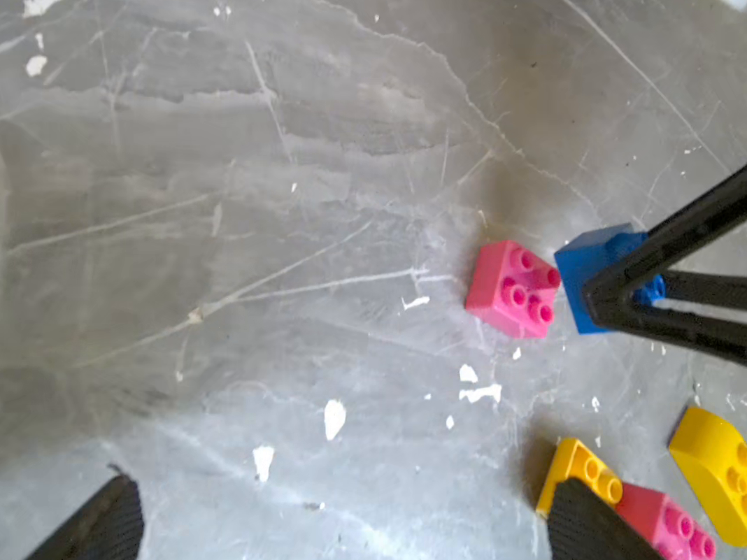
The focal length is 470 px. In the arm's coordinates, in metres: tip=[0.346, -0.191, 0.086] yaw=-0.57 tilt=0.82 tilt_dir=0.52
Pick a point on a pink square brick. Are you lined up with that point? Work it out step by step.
Pink square brick: at (513, 287)
Going straight down, the gripper lands at: (241, 444)
Gap right in the image ~ 0.109 m
Gap up in the image ~ 0.053 m
Image right, in the arm's axes = (cos(yaw), sin(yaw)) = (cos(-0.57), sin(-0.57)) = (0.842, -0.540)
Image up, in the arm's axes = (-sin(yaw), cos(yaw)) = (0.540, 0.842)
Move = gap right * image right + gap up * image up = 0.109 * (0.842, -0.540) + 0.053 * (0.540, 0.842) = (0.120, -0.014) m
New position = tip + move = (0.346, -0.191) + (0.120, -0.014) = (0.466, -0.205) m
Distance to move = sqrt(0.120**2 + (-0.014)**2) = 0.121 m
Lined up (within 0.02 m)? 0.121 >= 0.02, so no
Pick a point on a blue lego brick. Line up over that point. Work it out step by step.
Blue lego brick: at (607, 243)
Going straight down, the gripper lands at: (241, 444)
Gap right in the image ~ 0.118 m
Gap up in the image ~ 0.064 m
Image right, in the arm's axes = (cos(yaw), sin(yaw)) = (cos(-0.57), sin(-0.57)) = (0.842, -0.540)
Image up, in the arm's axes = (-sin(yaw), cos(yaw)) = (0.540, 0.842)
Move = gap right * image right + gap up * image up = 0.118 * (0.842, -0.540) + 0.064 * (0.540, 0.842) = (0.134, -0.010) m
New position = tip + move = (0.346, -0.191) + (0.134, -0.010) = (0.480, -0.201) m
Distance to move = sqrt(0.134**2 + (-0.010)**2) = 0.134 m
Lined up to begin with (within 0.02 m)? 0.134 >= 0.02, so no
